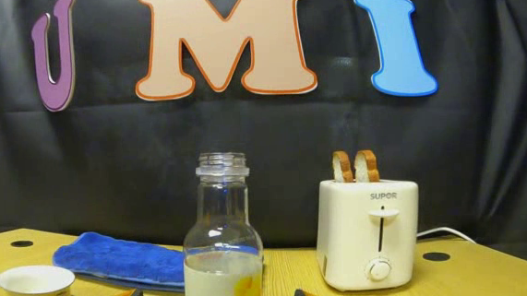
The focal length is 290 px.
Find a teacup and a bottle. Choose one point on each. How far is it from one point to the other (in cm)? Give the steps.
Teacup: pixel (38, 284), depth ~ 27.0 cm
Bottle: pixel (222, 242), depth ~ 21.8 cm
Difference across the image ~ 23.3 cm
Depth difference = 27.0 - 21.8 = 5.2 cm
Total distance = sqrt(difference across the image**2 + depth difference**2) = sqrt(23.3**2 + 5.2**2) = 23.9 cm
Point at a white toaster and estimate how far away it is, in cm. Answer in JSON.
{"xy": [366, 238], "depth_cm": 35.9}
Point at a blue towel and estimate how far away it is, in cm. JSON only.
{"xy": [145, 266], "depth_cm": 41.1}
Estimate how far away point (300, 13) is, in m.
0.567
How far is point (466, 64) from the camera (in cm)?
50.4
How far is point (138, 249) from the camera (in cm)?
49.9
